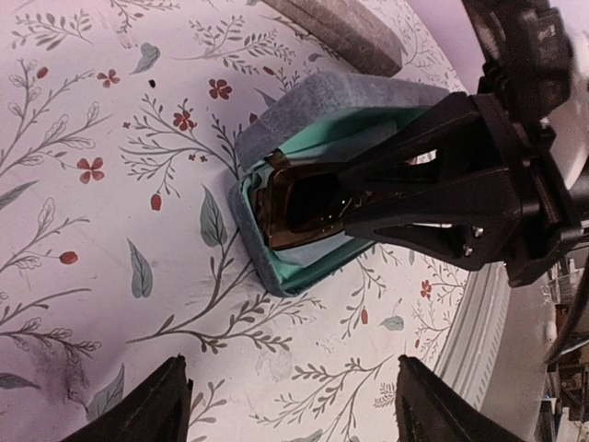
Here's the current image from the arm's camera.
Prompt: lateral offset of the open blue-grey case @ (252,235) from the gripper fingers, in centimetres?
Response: left 2.0 cm

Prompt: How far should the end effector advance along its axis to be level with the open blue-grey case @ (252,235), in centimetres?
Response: 7.4 cm

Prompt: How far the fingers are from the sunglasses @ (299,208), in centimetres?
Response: 9.1 cm

